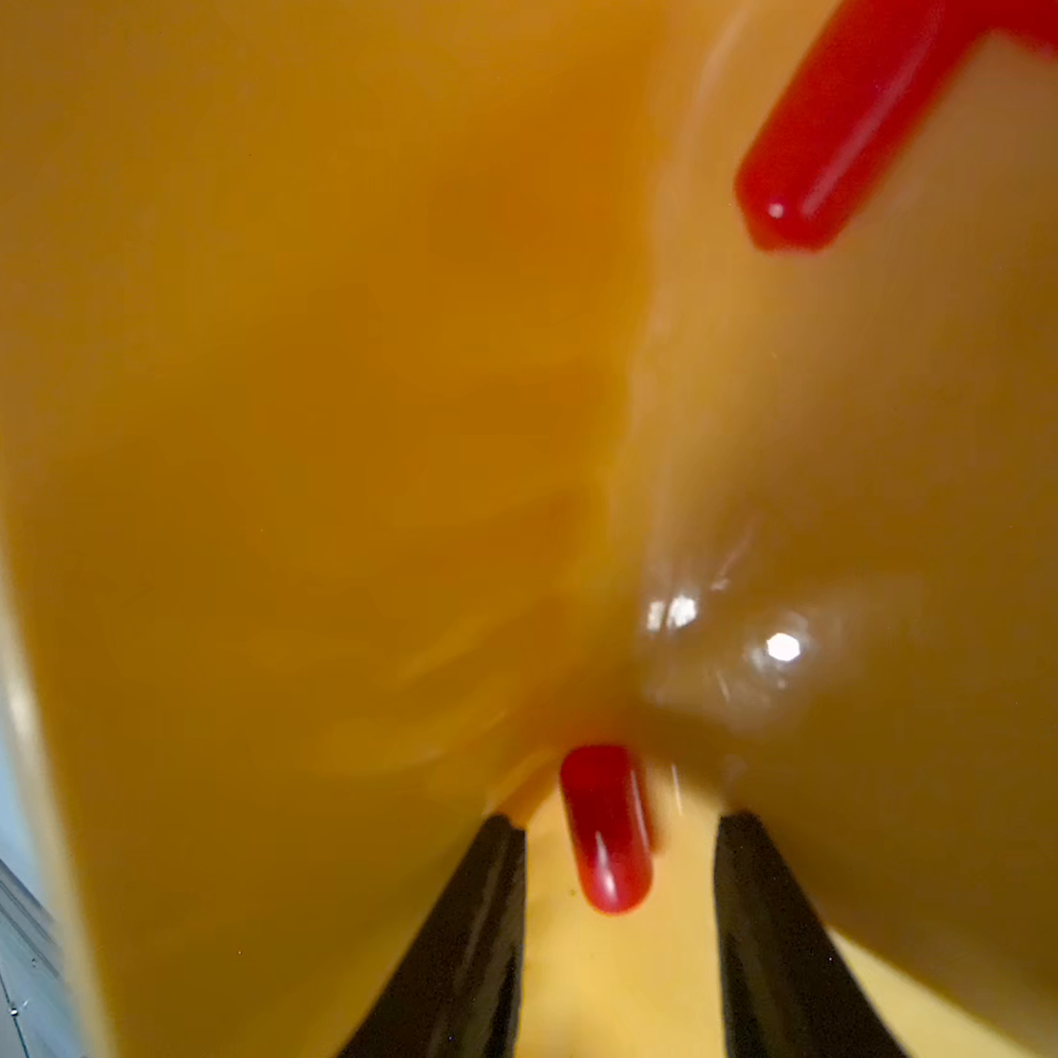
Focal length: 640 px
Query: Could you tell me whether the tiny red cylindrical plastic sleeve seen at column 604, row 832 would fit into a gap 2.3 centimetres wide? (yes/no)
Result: Yes.
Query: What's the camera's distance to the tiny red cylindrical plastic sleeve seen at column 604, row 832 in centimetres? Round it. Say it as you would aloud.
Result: Ten centimetres.
